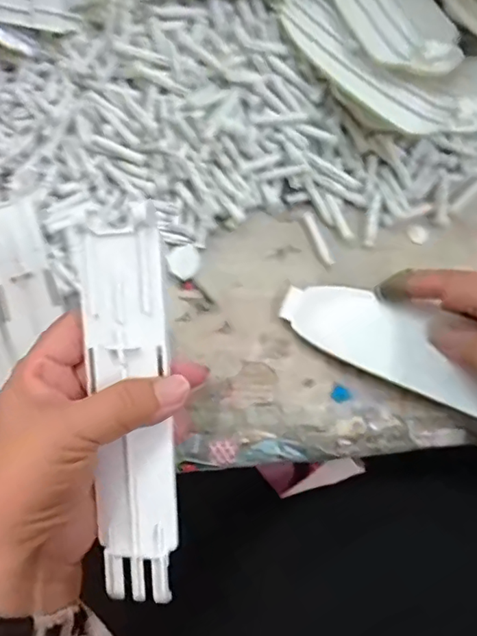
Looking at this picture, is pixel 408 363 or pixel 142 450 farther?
pixel 408 363

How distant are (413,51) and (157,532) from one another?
12.17 inches

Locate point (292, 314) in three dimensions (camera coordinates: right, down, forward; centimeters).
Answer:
(3.4, -0.2, 34.6)

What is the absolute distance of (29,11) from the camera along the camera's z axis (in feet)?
1.219

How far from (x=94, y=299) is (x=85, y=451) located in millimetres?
68

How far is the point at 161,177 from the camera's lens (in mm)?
367

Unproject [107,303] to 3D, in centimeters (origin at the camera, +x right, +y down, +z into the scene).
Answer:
(-5.9, -0.6, 23.8)

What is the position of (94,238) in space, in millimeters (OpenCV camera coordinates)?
(-64, -35, 234)

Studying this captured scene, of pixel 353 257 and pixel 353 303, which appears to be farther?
pixel 353 257

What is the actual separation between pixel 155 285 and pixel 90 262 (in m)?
0.031

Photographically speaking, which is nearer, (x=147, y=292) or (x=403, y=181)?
(x=147, y=292)

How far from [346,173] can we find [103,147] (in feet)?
0.546

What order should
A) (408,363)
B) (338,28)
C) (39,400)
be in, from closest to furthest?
1. (39,400)
2. (408,363)
3. (338,28)

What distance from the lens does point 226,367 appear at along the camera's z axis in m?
0.341

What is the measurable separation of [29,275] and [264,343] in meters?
0.160

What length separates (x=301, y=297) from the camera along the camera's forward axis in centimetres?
34.8

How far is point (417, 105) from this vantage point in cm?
33.3

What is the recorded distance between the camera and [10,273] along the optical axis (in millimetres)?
344

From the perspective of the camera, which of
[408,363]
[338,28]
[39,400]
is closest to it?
[39,400]

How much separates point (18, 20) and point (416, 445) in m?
0.391

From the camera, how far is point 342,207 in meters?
0.376

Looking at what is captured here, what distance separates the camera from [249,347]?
34.7 cm

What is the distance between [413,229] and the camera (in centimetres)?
37.7
